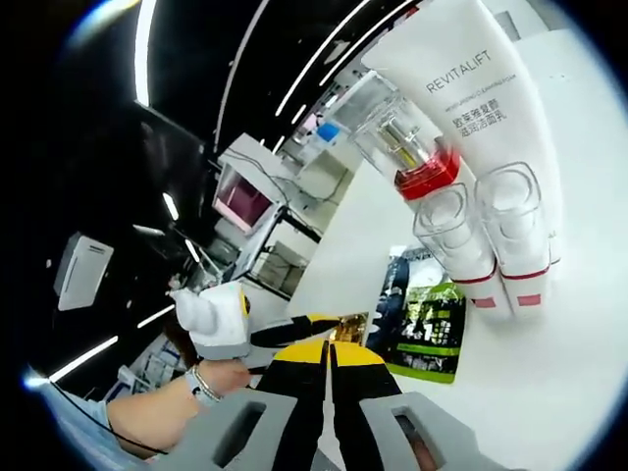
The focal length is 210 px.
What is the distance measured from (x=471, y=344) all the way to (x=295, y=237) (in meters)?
1.902

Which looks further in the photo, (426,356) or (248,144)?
(248,144)

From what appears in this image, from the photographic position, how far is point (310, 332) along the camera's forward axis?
10.23 inches

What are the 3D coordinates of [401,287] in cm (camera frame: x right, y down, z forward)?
(8.5, 4.9, 22.4)

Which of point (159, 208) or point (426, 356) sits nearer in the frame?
point (426, 356)

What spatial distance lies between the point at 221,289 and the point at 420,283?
8.34 inches

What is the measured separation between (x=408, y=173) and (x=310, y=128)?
5.072 meters

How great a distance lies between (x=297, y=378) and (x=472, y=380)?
136 millimetres

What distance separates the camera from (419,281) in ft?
0.688

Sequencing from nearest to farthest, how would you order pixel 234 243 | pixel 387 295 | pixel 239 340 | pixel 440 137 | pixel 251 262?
pixel 440 137, pixel 239 340, pixel 387 295, pixel 251 262, pixel 234 243

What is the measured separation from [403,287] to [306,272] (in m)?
0.320

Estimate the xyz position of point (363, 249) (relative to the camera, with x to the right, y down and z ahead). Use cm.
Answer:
(6.2, 0.7, 35.6)

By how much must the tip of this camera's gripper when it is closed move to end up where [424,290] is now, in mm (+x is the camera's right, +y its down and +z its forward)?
(90, -8, 69)

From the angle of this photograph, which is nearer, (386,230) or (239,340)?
(239,340)

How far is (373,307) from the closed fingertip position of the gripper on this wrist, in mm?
133

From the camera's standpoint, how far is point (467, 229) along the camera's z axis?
0.225ft

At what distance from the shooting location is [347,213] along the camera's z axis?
515 mm

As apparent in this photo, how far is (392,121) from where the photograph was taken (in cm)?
8.0

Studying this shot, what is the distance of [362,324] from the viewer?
0.248 metres

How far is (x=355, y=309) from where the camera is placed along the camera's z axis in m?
0.277

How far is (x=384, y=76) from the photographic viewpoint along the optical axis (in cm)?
6.1

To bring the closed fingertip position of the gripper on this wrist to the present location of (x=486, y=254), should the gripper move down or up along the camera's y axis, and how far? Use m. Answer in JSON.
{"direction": "up", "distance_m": 0.051}

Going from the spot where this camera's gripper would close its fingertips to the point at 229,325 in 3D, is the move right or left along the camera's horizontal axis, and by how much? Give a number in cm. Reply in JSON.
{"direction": "left", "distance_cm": 10.5}

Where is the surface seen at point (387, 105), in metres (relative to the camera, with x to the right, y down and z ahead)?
(0.028, -0.066, 0.079)

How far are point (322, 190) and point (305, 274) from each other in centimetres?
296.6

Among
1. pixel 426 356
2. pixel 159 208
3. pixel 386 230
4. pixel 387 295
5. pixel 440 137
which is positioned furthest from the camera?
pixel 159 208

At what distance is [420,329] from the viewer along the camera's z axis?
173 mm
